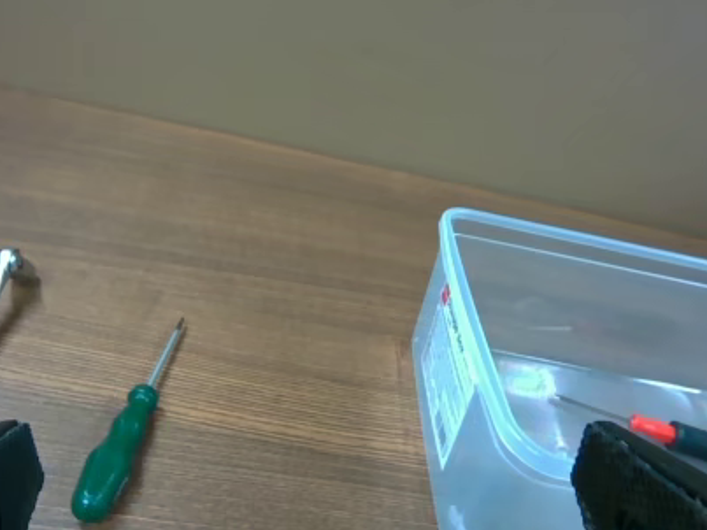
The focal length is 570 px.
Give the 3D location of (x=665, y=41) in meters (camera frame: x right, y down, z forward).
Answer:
(0.297, -0.214, 0.555)

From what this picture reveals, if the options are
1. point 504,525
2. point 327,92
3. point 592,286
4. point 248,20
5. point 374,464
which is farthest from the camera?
point 327,92

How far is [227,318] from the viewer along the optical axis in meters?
0.364

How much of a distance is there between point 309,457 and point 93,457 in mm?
105

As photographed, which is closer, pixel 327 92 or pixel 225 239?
pixel 225 239

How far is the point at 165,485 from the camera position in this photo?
26.0 cm

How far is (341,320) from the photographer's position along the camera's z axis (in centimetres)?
39.1

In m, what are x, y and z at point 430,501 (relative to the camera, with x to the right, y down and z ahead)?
(0.038, 0.118, 0.292)

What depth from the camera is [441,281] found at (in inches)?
12.61

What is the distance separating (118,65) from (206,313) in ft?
1.111

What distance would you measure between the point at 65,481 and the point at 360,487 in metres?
0.139

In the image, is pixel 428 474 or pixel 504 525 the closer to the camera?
pixel 504 525

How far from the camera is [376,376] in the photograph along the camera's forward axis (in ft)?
1.165

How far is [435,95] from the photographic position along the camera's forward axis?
1.910ft

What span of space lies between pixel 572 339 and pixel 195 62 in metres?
0.430

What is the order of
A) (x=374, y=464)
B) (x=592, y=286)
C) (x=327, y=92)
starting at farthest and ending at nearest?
(x=327, y=92)
(x=592, y=286)
(x=374, y=464)

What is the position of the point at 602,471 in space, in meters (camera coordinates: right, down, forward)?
(0.038, 0.032, 0.091)

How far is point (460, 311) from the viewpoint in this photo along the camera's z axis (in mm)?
271

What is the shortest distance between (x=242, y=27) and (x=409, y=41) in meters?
0.163

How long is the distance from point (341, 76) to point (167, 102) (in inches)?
7.24

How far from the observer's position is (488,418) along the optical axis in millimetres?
223

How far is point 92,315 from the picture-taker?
334mm

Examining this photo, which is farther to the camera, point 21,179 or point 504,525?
point 21,179
